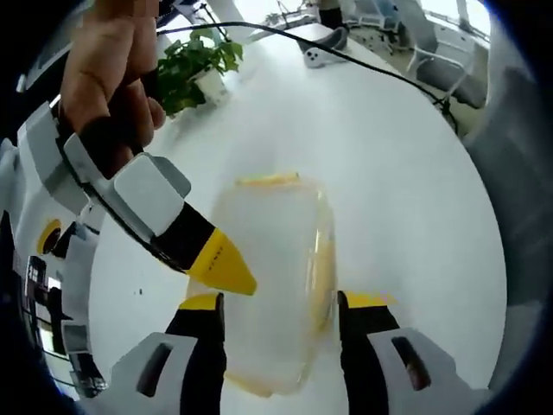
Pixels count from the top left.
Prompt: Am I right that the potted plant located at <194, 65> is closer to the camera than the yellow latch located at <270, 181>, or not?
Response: no

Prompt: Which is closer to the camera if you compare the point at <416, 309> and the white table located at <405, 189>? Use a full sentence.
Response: The point at <416, 309> and the white table located at <405, 189> differ in depth, and the closer of them is the point at <416, 309>.

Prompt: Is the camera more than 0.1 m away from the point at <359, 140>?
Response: yes

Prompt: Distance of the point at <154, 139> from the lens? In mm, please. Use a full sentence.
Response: The point at <154, 139> is at a depth of 639 mm.

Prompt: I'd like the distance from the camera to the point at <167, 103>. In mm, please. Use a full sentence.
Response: The point at <167, 103> sits 412 mm from the camera.

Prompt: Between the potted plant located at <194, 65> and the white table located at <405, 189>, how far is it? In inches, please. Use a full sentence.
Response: The distance of the white table located at <405, 189> from the potted plant located at <194, 65> is about 22.4 in.

